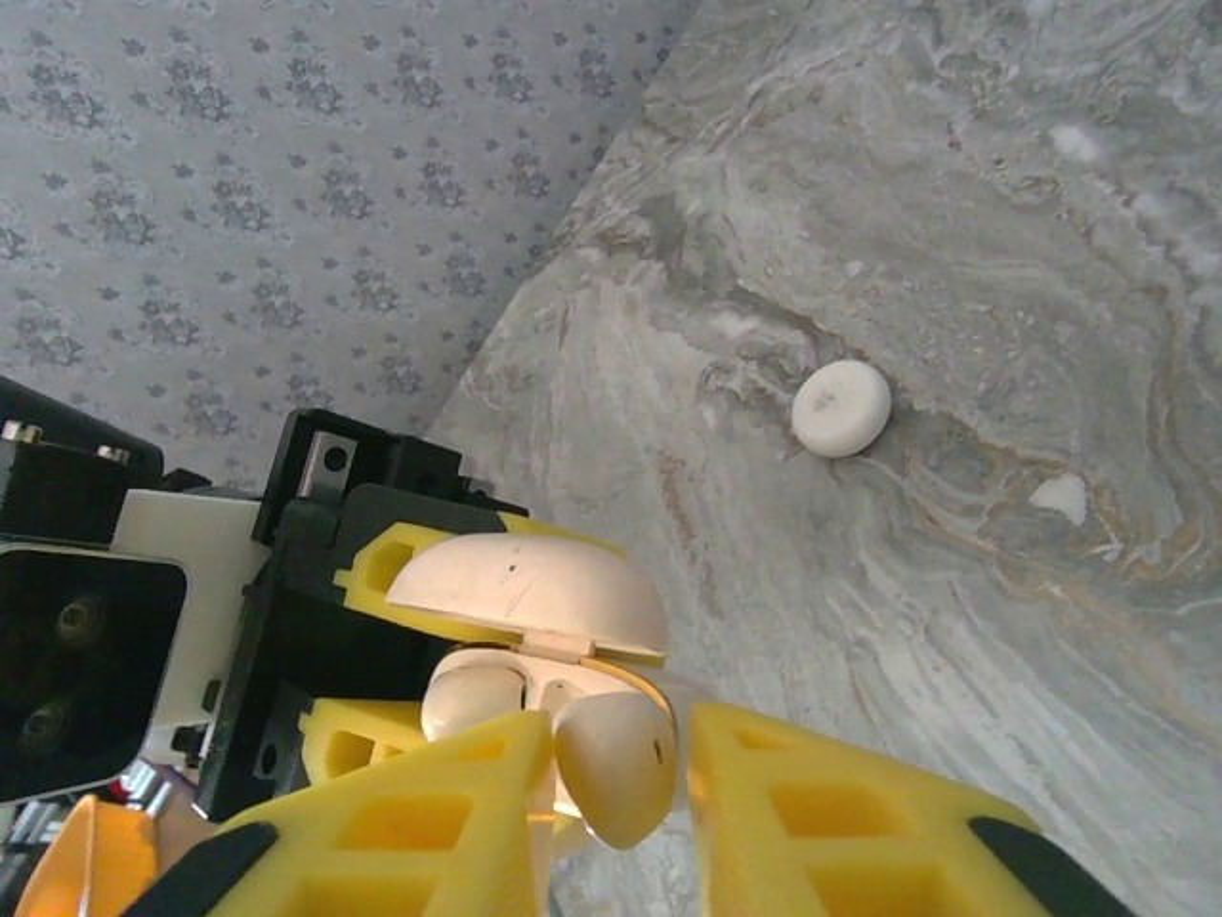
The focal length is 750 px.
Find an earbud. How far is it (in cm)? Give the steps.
Location: (617, 755)
Opposite edges: (608, 693), (627, 847)
Size in the image = √((627 - 608)² + (847 - 693)²) = 155 px
Actual size ≈ 2.0 cm
Distance = focal length × actual size / size in the image = 750 × 2.0 / 155 = 9.7 cm
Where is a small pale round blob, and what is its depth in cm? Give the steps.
Location: (842, 405)
Opposite edges: (804, 446), (877, 373)
Size in the image = √((877 - 804)² + (446 - 373)²) = 103 px
Actual size ≈ 4.8 cm
Distance = focal length × actual size / size in the image = 750 × 4.8 / 103 = 35.0 cm
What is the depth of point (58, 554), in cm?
13.3
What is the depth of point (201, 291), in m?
0.628
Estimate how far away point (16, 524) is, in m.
0.132
